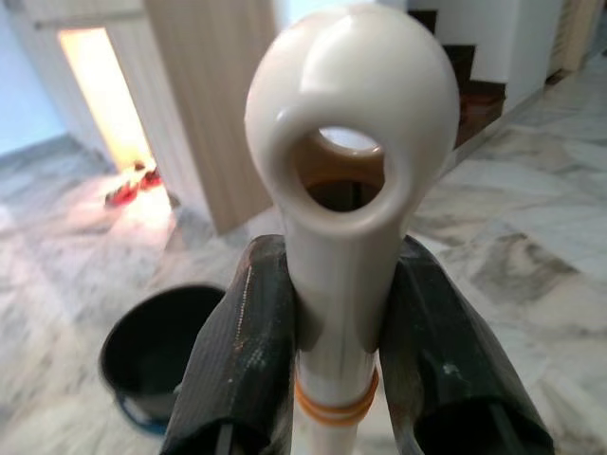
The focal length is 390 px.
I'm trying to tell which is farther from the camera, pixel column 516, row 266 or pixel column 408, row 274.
Pixel column 516, row 266.

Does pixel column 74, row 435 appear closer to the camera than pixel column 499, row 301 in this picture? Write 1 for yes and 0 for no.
1

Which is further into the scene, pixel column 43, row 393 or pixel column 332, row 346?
Pixel column 43, row 393.

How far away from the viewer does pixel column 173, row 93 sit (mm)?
1168 mm.

